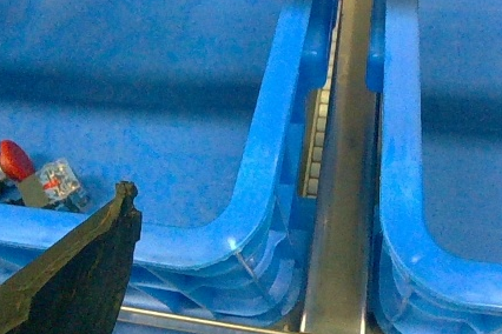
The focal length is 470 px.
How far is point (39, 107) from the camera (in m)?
0.42
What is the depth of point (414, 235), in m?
0.16
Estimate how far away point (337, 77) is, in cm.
37.9
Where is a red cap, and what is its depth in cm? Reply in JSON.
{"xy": [17, 165], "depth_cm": 35.0}
